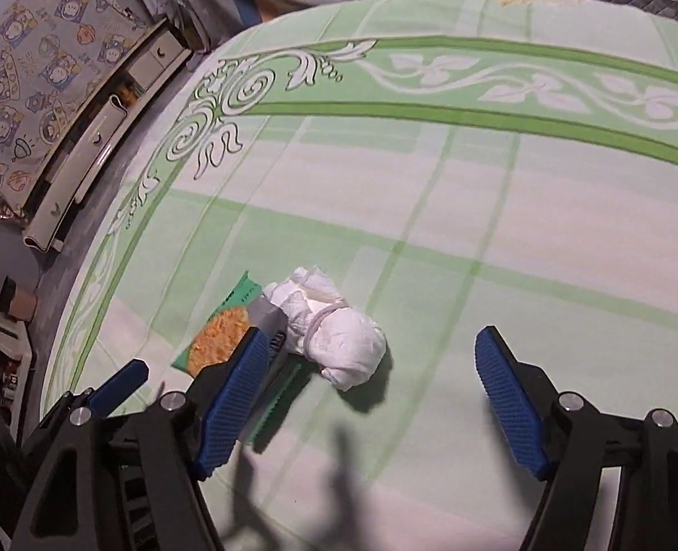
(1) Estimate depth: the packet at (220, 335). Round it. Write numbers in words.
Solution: Seventeen centimetres.
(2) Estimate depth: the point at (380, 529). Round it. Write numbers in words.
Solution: Fourteen centimetres.
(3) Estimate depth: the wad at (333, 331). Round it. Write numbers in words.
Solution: Sixteen centimetres.
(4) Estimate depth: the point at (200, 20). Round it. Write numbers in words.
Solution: One hundred eighty-four centimetres.
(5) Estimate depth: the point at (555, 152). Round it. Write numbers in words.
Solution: Seventeen centimetres.
